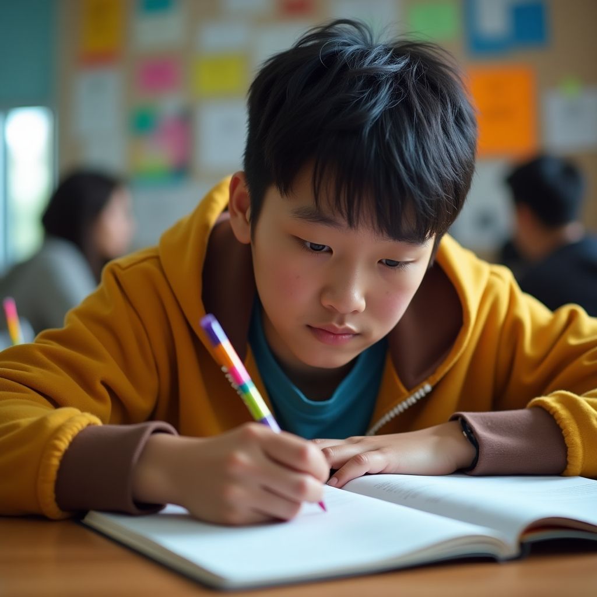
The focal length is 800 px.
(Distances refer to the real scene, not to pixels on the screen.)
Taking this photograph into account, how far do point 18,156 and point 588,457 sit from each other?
360 cm

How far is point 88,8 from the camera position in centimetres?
360

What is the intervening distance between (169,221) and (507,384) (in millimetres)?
2612

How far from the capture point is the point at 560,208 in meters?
2.67

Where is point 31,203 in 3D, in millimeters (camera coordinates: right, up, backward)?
(-1305, 466, -3914)

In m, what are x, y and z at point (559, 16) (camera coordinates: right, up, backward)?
(0.97, 1.05, -2.98)

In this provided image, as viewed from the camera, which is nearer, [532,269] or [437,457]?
[437,457]

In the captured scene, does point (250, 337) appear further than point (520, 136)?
No

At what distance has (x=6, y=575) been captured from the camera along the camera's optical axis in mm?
511

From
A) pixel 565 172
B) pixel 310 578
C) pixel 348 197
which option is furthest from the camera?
pixel 565 172

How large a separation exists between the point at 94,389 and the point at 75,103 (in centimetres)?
308

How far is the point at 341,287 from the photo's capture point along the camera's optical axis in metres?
0.80

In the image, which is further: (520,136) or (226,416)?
(520,136)

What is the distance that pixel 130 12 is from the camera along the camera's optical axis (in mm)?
3547

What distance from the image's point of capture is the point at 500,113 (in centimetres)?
301

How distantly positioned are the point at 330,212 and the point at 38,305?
183 cm

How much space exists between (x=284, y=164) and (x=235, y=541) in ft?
1.38

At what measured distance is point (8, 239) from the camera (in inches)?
156

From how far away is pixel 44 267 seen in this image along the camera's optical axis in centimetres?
242

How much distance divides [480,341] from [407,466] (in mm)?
321

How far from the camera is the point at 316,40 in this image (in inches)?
37.1

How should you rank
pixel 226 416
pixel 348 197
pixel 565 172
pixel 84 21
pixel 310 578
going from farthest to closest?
pixel 84 21
pixel 565 172
pixel 226 416
pixel 348 197
pixel 310 578

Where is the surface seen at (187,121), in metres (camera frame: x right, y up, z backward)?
(-0.48, 0.76, -3.45)
